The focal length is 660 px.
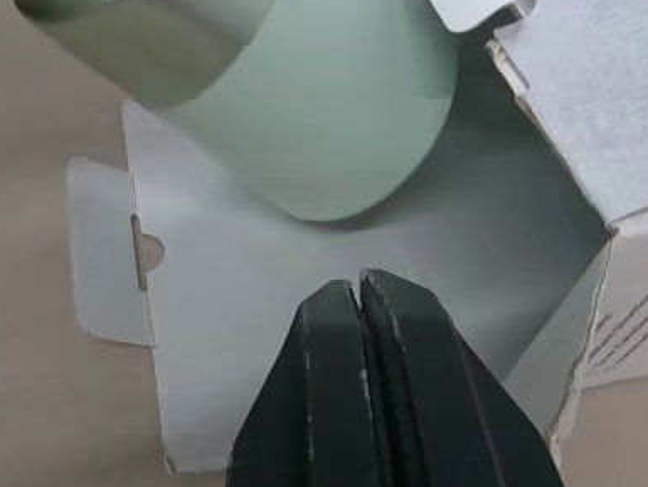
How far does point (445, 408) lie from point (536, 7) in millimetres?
117

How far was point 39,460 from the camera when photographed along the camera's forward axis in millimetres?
161

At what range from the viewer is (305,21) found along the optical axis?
0.477ft

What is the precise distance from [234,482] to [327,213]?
13.5cm

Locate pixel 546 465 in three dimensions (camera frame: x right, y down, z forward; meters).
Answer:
(0.021, 0.021, 0.062)

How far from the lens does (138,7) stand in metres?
0.13

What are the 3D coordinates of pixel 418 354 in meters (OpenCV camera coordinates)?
(0.010, 0.012, 0.070)

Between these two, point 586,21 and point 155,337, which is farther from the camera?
point 155,337

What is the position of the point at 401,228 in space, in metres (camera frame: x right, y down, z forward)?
(0.024, -0.004, 0.209)

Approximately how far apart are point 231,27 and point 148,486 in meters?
0.11

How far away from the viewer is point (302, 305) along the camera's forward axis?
8.4 centimetres

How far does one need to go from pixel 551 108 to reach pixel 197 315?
0.11 meters

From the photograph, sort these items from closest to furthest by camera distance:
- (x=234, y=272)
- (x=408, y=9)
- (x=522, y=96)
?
1. (x=522, y=96)
2. (x=408, y=9)
3. (x=234, y=272)

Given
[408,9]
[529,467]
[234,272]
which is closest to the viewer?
[529,467]

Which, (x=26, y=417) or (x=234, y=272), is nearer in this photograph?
(x=26, y=417)

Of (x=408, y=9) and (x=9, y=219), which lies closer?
(x=408, y=9)

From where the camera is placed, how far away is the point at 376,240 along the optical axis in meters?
0.21

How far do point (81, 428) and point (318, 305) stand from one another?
0.367 feet

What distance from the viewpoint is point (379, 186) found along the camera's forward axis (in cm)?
18.5

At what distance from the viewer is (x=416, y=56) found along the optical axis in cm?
17.0

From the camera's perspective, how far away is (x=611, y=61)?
5.39 inches

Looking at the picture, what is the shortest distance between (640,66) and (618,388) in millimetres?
91

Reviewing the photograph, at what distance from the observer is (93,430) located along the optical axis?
0.550 feet
